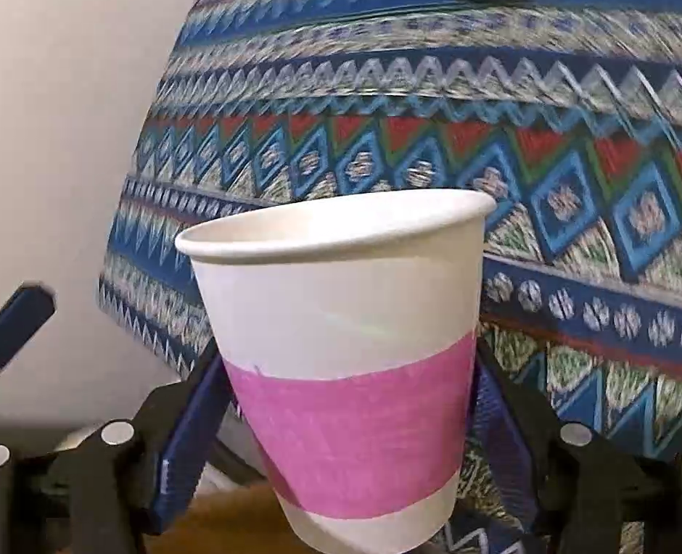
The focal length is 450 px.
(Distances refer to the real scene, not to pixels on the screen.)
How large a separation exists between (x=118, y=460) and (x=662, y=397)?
14.7 centimetres

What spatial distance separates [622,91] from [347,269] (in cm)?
12.9

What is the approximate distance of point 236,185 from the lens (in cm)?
24.2

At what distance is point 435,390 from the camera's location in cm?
8.9

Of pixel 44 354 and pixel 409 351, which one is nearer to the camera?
pixel 409 351

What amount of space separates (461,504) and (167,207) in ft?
0.826

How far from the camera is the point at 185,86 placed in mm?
302

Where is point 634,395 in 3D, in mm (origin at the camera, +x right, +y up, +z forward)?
(92, -40, 116)

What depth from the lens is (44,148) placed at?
539 mm

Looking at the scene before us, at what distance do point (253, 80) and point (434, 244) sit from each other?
0.218m

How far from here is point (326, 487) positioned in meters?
0.094

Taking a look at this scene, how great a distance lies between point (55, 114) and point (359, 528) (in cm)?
68.5

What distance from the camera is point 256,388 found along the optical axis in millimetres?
92

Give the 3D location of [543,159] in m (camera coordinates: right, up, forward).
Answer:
(0.073, 0.041, 0.144)

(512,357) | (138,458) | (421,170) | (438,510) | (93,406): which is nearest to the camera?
(138,458)

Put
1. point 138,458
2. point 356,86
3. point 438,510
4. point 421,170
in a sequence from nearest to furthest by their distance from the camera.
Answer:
point 138,458 < point 438,510 < point 421,170 < point 356,86

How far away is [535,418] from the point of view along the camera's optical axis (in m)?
0.083

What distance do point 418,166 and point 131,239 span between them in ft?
0.768

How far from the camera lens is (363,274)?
0.251 feet

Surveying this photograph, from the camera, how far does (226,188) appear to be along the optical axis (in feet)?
0.813

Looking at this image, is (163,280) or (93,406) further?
(93,406)

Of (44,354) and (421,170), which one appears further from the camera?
(44,354)

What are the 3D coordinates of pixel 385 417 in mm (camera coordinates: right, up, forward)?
(9, -28, 87)
